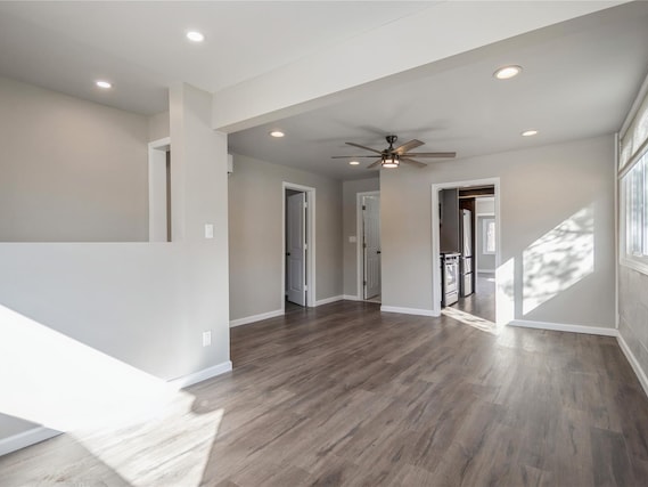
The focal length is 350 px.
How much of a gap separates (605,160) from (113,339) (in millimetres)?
5495

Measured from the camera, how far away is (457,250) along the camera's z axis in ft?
22.8

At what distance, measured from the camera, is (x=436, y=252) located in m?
5.42

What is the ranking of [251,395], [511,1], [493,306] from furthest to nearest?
[493,306] > [251,395] > [511,1]

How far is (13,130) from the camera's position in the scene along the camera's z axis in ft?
9.44

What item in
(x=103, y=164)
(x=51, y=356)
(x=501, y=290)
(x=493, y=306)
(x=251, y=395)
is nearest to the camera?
(x=51, y=356)

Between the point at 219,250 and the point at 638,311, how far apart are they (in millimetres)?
3712

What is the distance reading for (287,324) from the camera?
508 cm

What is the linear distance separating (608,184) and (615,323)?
169 centimetres

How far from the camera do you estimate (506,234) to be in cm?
488

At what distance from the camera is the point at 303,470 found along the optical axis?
1820 mm

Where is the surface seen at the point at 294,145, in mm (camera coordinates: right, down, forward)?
(-387, -1283, 4590)

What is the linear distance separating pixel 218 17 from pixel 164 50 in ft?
1.98

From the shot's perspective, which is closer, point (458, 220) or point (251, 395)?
point (251, 395)

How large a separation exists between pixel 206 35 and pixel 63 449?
2.67m

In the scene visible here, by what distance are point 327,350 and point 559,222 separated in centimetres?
342

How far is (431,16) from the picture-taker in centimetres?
198

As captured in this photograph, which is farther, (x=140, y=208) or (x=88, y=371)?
(x=140, y=208)

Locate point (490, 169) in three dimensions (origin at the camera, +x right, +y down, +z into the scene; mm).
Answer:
(2391, -1062, 5004)

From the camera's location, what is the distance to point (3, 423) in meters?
2.00

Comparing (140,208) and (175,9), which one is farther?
(140,208)

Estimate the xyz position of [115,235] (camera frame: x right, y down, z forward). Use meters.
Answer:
(-2.08, -0.08, 3.51)

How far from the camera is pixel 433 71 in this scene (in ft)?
6.84
